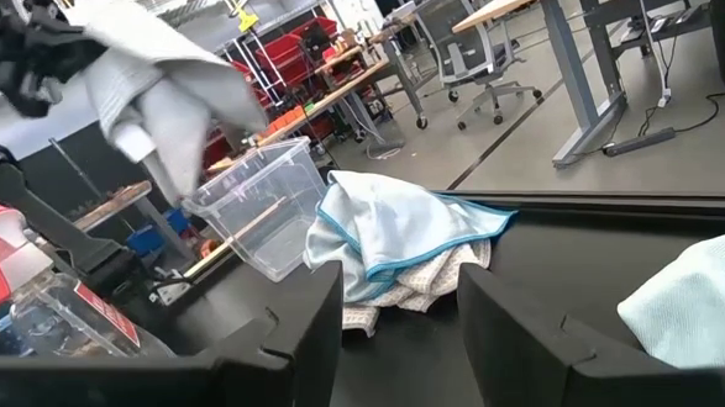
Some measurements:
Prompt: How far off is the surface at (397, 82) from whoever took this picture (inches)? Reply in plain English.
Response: Looking through the camera, the surface at (397, 82) is about 180.1 inches away.

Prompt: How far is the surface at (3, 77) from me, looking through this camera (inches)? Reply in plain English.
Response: The camera sees the surface at (3, 77) at a depth of 16.1 inches.

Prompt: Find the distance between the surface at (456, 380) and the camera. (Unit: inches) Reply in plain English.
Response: Relative to the camera, the surface at (456, 380) sits at a depth of 11.4 inches.

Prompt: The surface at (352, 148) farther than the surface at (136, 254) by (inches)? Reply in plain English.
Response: The extra depth of the surface at (352, 148) over the surface at (136, 254) is 165.8 inches.

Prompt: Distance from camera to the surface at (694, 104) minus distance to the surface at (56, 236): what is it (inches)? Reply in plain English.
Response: Compared with the surface at (56, 236), the surface at (694, 104) is farther from the lens by 53.0 inches.

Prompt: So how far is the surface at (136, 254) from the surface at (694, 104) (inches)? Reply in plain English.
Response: The surface at (136, 254) and the surface at (694, 104) are 98.8 inches apart.

